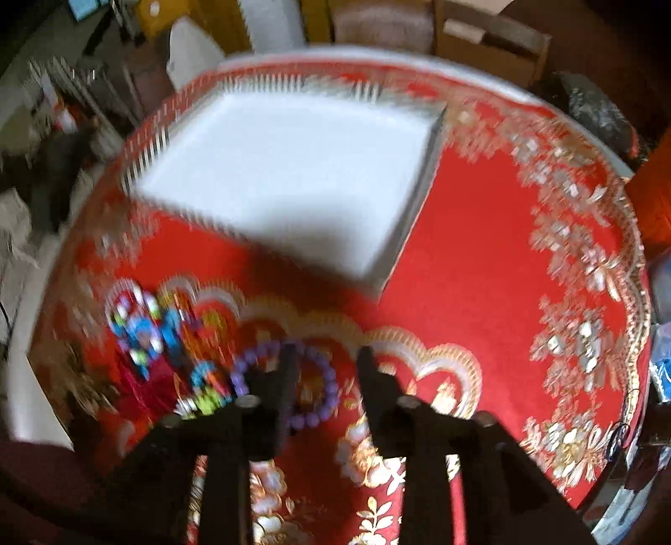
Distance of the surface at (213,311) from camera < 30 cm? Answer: Yes
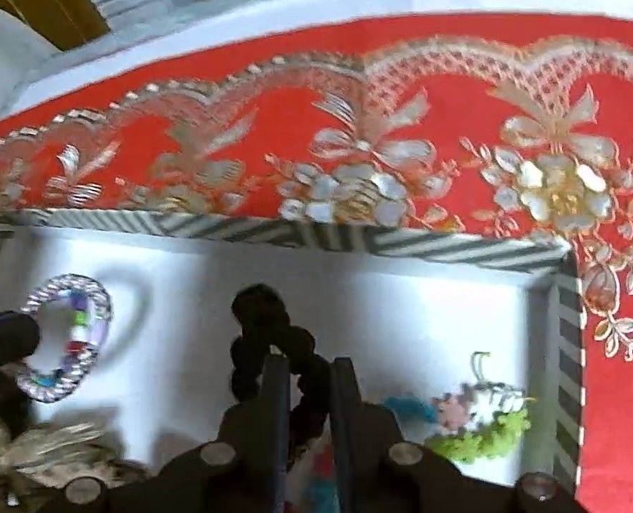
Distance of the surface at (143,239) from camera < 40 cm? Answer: Yes
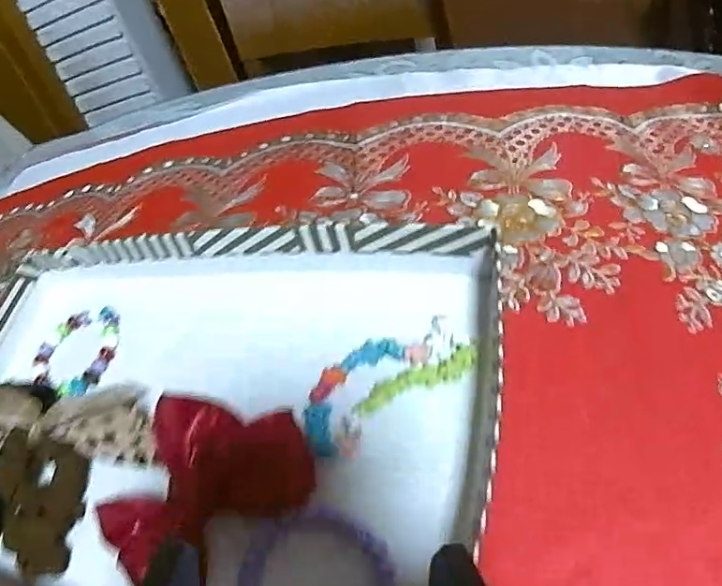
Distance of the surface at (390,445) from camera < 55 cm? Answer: Yes
